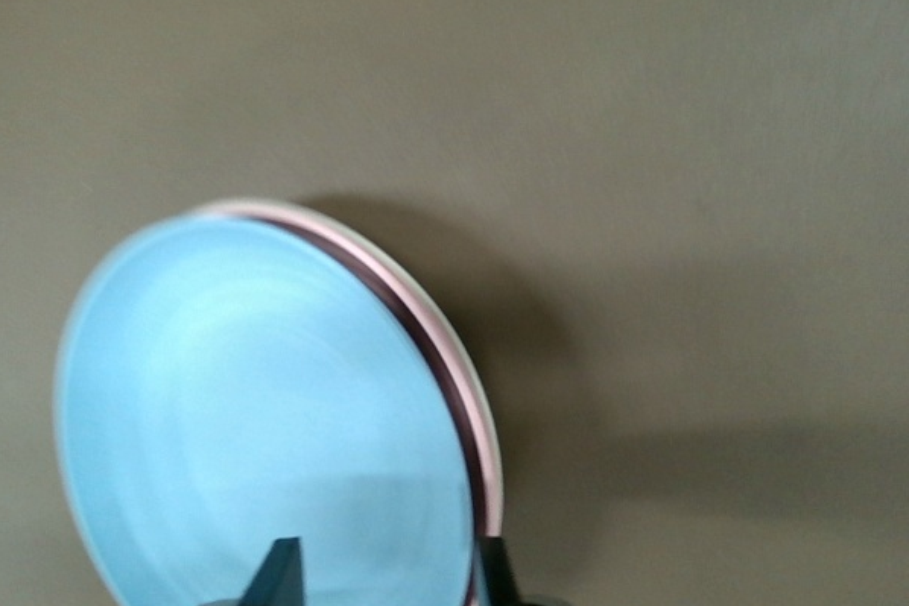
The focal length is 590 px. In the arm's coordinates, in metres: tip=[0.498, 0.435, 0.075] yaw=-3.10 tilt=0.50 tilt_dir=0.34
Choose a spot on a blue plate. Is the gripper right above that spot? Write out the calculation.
Blue plate: at (245, 400)
Where the gripper would land: (455, 494)
Error right in the picture ≈ -0.096 m
Error up in the picture ≈ 0.020 m
Picture right, in the arm's axes = (cos(yaw), sin(yaw)) = (cos(-3.10), sin(-3.10)) = (-0.999, -0.042)
Picture up, in the arm's axes = (-sin(yaw), cos(yaw)) = (0.042, -0.999)
Move = error right * picture right + error up * picture up = -0.096 * (-0.999, -0.042) + 0.020 * (0.042, -0.999) = (0.097, -0.016) m
Target = tip + move = (0.498, 0.435) + (0.097, -0.016) = (0.595, 0.419) m
Distance to move = sqrt(0.097^2 + (-0.016)^2) = 0.098 m
Lined up (within 0.02 m)? 0.098 >= 0.02, so no
